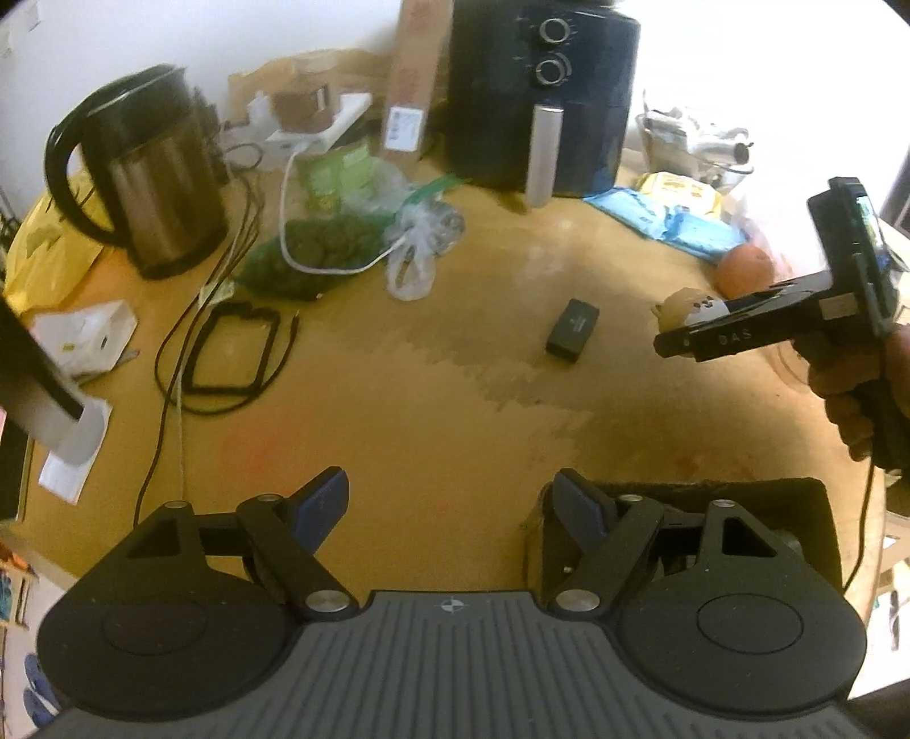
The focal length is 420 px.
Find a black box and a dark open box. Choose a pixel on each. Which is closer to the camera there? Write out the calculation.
Black box: pixel (573, 330), depth ≈ 37.9 cm
Dark open box: pixel (797, 501), depth ≈ 23.9 cm
Compare the depths: 23.9 < 37.9
Closer to the camera: dark open box
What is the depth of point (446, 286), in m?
0.433
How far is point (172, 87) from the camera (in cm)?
31.3
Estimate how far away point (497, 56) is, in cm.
39.0
